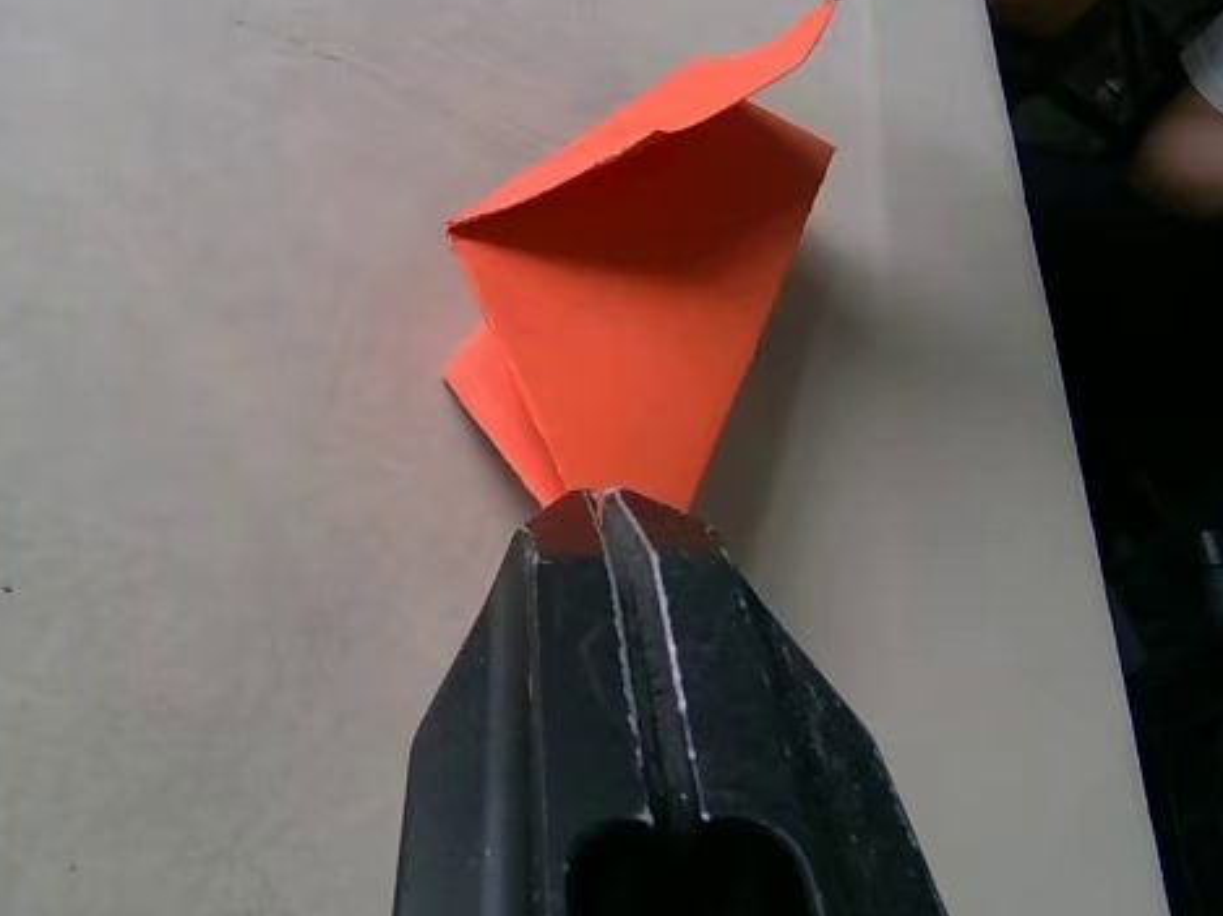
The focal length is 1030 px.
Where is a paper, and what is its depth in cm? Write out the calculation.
Position in the image: (629, 262)
Endpoints: (510, 182), (778, 292)
Apparent span = √((778 - 510)² + (292 - 182)²) = 290 px
True span ≈ 4.7 cm
Distance = focal length · true span / apparent span = 1030 · 4.7 / 290 = 16.7 cm
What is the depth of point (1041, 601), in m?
0.187
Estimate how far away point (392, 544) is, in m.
0.141
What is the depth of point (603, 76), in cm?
23.4
